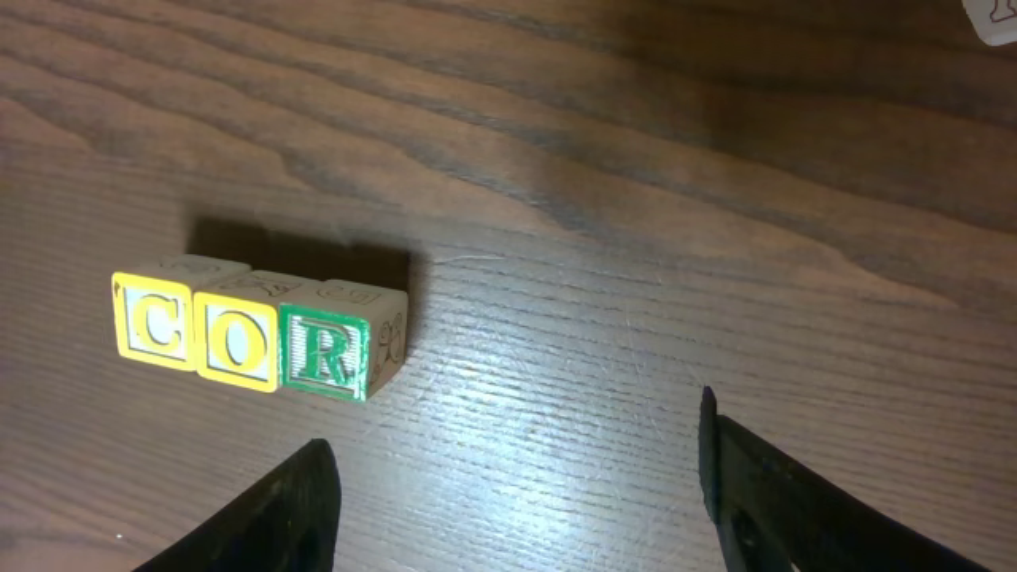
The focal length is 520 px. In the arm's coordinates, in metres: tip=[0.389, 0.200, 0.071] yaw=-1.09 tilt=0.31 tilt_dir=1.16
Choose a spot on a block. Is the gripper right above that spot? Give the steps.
Block: at (344, 316)
Where the gripper would land: (551, 344)
Offset right in the image ≈ -0.058 m
Offset up in the image ≈ 0.014 m
Image right, in the arm's axes = (cos(yaw), sin(yaw)) = (cos(-1.09), sin(-1.09)) = (0.462, -0.887)
Image up, in the arm's axes = (-sin(yaw), cos(yaw)) = (0.887, 0.462)
Move = offset right × image right + offset up × image up = -0.058 × (0.462, -0.887) + 0.014 × (0.887, 0.462) = (-0.014, 0.058) m
Target = tip + move = (0.389, 0.200) + (-0.014, 0.058) = (0.375, 0.258) m
Length of the move = √((-0.014)² + 0.058²) = 0.060 m
Lined up (within 0.02 m)? 0.060 ≥ 0.02, so no
